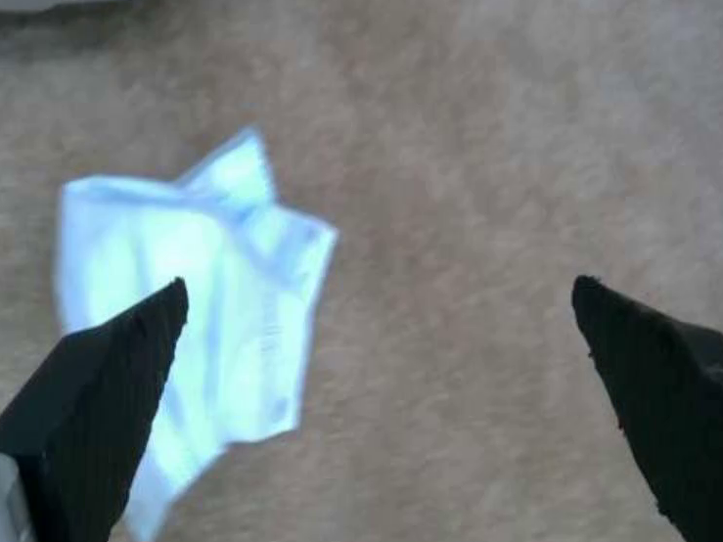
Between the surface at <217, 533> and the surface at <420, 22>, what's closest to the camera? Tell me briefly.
The surface at <217, 533>, it seems.
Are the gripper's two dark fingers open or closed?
The gripper is open, with a wide gap between its fingers.
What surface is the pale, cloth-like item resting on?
It is lying on a brownish, carpet-like surface.
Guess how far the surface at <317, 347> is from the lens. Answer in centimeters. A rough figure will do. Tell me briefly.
Its depth is about 22 centimetres.
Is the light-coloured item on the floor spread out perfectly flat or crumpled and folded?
Crumpled and folded
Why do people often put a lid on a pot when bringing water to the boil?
A lid traps heat and steam, so the water boils sooner.
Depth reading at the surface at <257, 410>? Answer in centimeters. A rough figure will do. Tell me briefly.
The depth is 18 centimetres.
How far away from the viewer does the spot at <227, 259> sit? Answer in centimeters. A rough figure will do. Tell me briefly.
Roughly 18 centimetres from the viewpoint.
